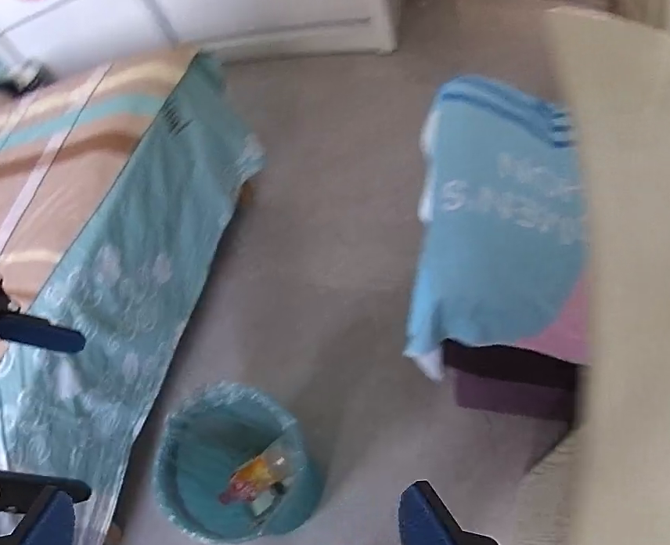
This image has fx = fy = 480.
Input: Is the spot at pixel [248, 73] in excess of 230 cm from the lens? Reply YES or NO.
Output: NO
